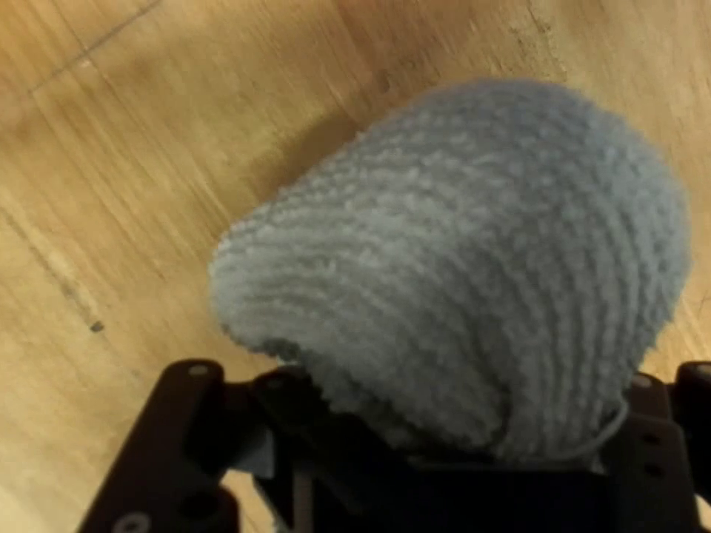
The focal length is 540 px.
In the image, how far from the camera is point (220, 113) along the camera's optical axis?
0.211 m

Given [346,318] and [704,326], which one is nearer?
[346,318]

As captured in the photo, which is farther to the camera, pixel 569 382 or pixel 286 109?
pixel 286 109

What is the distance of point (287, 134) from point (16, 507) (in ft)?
0.672

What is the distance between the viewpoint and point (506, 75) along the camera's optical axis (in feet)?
0.733

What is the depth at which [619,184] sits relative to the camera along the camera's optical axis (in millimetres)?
100

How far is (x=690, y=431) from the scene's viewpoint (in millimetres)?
120

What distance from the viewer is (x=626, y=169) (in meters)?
0.102

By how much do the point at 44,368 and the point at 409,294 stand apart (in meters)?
0.191

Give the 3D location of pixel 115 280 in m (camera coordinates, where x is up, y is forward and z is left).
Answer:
(-0.006, 0.220, 0.099)

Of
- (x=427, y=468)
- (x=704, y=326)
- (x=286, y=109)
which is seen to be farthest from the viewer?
(x=704, y=326)

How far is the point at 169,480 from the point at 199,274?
144 mm

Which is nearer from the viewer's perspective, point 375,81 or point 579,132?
point 579,132

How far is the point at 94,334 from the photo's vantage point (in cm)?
22.3

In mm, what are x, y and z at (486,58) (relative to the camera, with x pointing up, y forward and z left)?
(83, 221, -52)

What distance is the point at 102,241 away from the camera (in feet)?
0.707

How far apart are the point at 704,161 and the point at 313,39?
0.576 ft

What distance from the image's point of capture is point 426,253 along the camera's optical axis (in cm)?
10.1

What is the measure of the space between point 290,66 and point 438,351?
0.490ft

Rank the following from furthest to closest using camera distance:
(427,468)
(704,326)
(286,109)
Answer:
(704,326)
(286,109)
(427,468)

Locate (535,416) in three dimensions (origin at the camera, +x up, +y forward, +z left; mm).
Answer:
(-27, 101, -33)

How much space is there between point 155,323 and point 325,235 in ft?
0.461

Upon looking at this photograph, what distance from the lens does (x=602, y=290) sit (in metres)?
0.099
